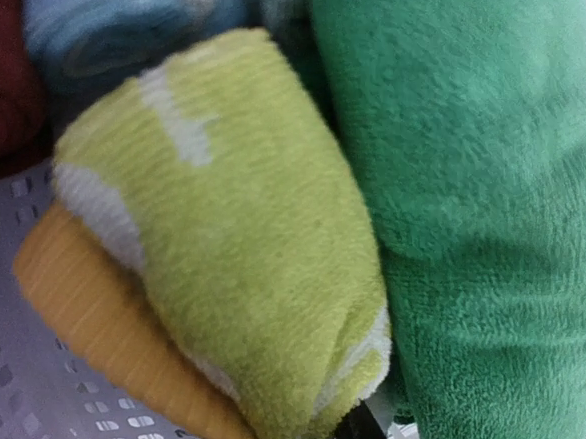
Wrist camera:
Input: The pale blue roll @ 91,36 — how much sideways and how much up or down to line up (centimeters)? Tell me briefly.
Output: Move the gripper 4.3 centimeters to the left and 9.8 centimeters up.
Input: Which way is the green towel @ 471,103 from the gripper, left or right? Tell me briefly.
Output: From what I can see, right.
Input: Work out whether, in its camera frame, the gripper shifts up or down to point straight at the green towel @ 471,103. Tell me briefly.
Output: The gripper should go up.
Input: Where is the dark red roll @ 11,95 relative to my fingertips, in my own frame (centimeters)? Tell me briefly.
Output: Looks like 5.8 centimeters to the left, 8.9 centimeters up and 0.6 centimeters back.
Input: Tell me how far into the scene the pale blue roll @ 91,36 sits, measured from the camera. Measure in centimeters. Tell me briefly.
Output: 5.5 centimeters, roughly.
